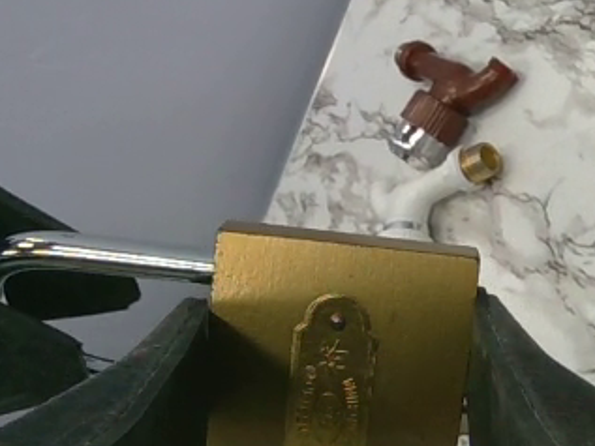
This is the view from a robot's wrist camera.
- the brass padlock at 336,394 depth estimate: 9.9 centimetres
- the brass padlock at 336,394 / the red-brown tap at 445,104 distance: 37.1 centimetres
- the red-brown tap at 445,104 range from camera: 44.7 centimetres
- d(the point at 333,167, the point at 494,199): 18.7 centimetres
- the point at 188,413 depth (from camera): 12.0 centimetres
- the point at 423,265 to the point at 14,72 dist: 54.6 centimetres
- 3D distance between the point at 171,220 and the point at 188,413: 58.5 centimetres
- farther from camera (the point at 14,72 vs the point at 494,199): The point at 14,72
